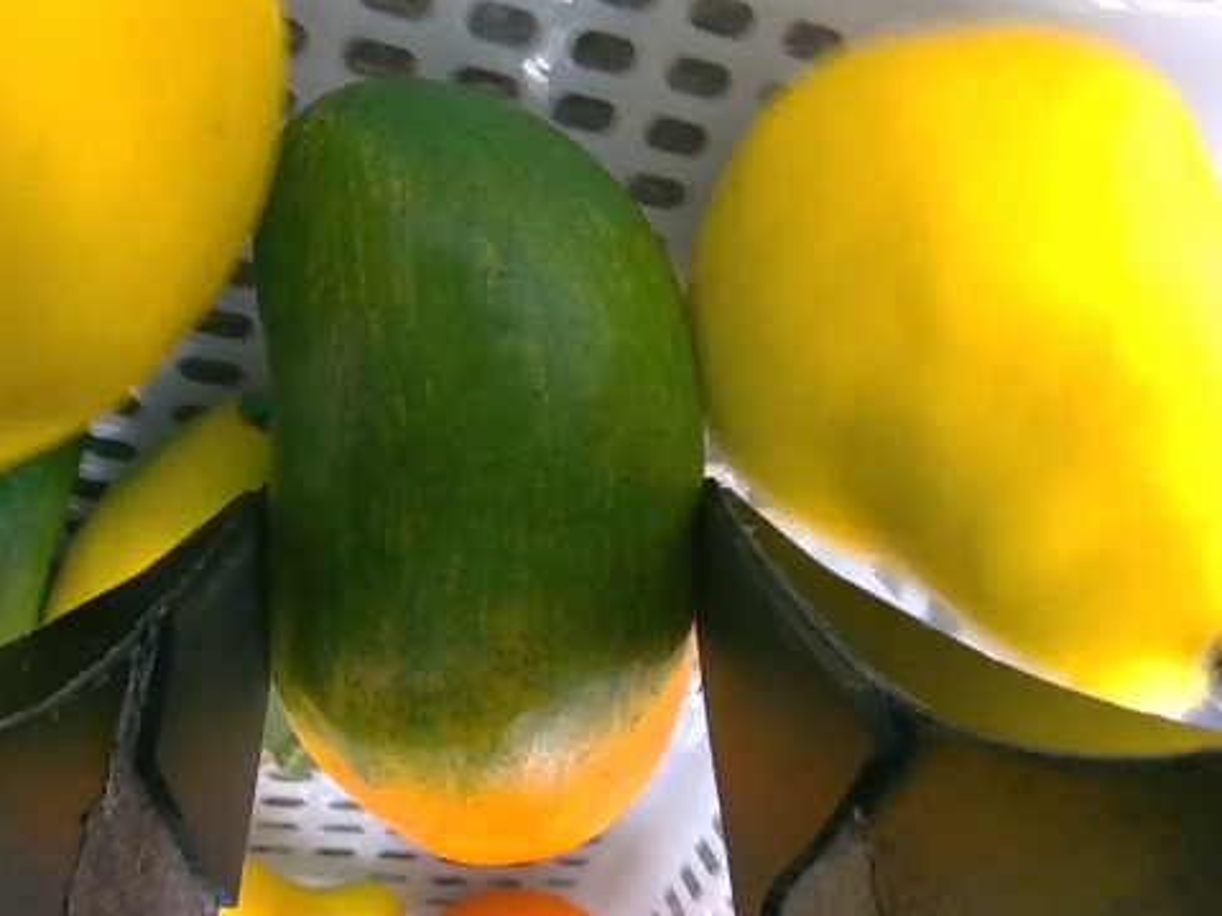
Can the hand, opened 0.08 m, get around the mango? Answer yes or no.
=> yes
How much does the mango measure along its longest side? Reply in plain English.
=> The estimated length of the mango is 0.101 m.
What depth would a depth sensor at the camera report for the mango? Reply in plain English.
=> The mango is at a depth of 0.116 m.
